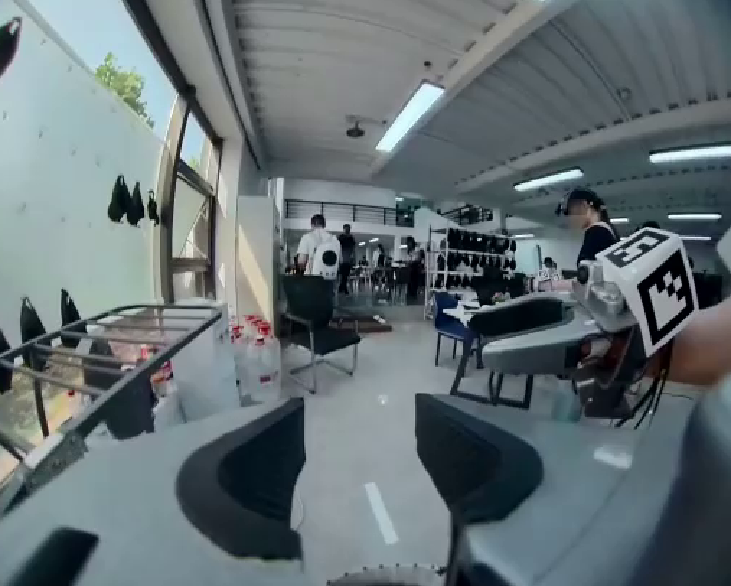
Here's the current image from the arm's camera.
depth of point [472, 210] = 449 cm
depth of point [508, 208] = 413 cm
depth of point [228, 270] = 212 cm
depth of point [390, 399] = 166 cm
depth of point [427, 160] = 310 cm
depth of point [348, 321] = 343 cm
